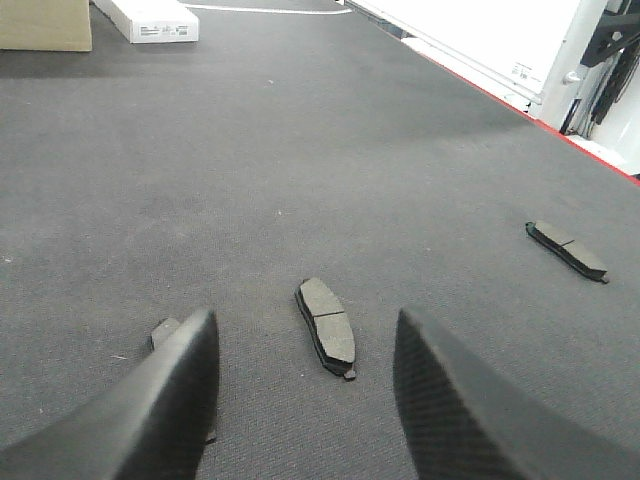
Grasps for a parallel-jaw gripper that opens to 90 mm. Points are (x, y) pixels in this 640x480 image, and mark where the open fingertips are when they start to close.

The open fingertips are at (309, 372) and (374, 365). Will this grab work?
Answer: No

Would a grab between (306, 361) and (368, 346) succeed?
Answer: Yes

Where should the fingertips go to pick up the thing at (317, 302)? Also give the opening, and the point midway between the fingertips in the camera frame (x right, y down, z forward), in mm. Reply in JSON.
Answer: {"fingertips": [[297, 327], [354, 320]], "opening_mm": 57, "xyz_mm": [20, 97, 455]}

